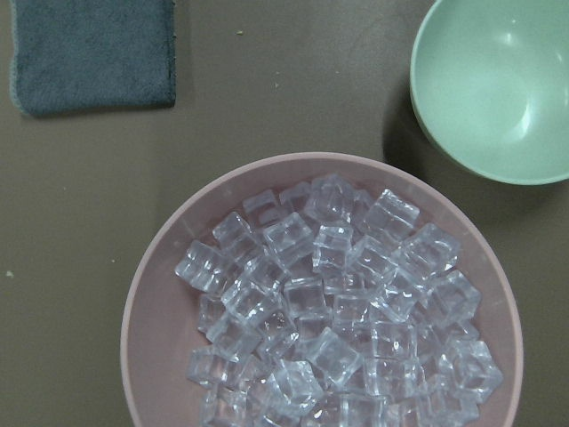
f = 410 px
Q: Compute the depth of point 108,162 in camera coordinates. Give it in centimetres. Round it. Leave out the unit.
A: 32
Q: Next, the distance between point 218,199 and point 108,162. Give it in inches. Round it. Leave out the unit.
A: 6
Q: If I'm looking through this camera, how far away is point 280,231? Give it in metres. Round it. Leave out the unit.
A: 0.24
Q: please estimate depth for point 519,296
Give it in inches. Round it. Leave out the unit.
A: 11
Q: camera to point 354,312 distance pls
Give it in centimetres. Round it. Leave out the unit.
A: 25
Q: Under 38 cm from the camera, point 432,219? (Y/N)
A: Y.
